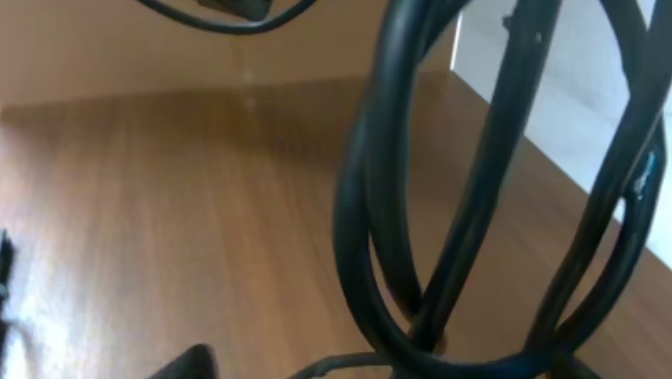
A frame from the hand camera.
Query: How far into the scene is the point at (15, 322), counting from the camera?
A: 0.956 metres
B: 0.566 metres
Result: B
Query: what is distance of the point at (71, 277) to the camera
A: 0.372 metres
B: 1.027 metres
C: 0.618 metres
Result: C
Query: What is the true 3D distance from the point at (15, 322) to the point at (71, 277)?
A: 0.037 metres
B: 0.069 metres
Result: B
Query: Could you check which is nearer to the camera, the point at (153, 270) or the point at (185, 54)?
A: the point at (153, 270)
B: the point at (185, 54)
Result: A
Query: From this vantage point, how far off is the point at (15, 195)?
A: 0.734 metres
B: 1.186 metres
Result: A
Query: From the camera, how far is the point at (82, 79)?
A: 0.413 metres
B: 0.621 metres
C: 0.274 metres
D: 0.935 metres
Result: D
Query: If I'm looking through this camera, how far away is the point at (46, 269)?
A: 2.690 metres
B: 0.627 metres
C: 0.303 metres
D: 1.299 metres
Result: B
